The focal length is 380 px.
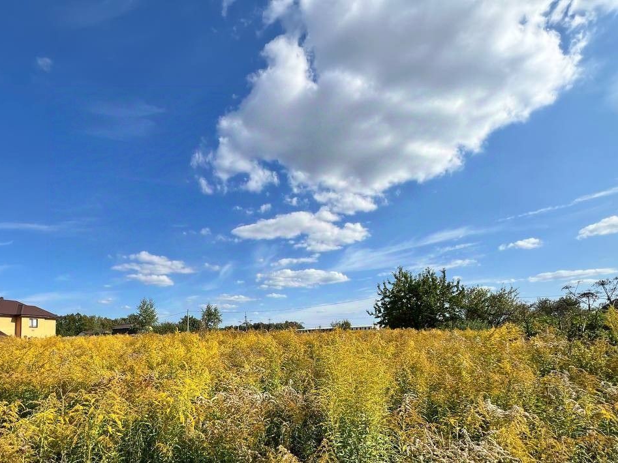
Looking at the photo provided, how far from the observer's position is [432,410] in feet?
15.6

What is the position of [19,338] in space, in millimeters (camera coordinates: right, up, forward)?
(-10136, -3780, 12376)

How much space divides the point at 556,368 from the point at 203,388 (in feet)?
17.3

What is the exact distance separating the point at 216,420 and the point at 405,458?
1.81 meters

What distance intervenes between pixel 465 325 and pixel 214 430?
64.5 ft

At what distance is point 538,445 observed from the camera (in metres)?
3.00

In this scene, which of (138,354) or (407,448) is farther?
(138,354)

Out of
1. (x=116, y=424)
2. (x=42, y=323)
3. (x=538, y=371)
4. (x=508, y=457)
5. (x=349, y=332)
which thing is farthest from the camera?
(x=42, y=323)

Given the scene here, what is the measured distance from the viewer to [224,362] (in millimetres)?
7273

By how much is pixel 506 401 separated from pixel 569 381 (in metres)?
1.25

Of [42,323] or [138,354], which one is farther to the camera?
[42,323]

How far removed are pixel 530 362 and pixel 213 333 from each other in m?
10.1

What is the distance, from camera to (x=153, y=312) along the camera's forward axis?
30.1 metres

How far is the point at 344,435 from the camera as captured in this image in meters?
3.69

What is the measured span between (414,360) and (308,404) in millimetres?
2435

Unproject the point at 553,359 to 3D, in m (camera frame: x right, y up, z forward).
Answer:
(4.01, -2.14, 6.71)

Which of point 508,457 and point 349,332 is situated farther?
point 349,332

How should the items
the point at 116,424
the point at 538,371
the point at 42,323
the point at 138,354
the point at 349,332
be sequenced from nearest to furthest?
the point at 116,424 < the point at 538,371 < the point at 138,354 < the point at 349,332 < the point at 42,323

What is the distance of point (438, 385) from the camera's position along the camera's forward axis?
15.8ft

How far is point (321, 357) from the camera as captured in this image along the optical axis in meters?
7.23

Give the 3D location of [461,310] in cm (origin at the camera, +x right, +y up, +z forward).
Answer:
(904, -483, 2387)

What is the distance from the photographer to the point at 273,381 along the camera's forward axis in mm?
6319

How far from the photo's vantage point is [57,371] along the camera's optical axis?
5205mm
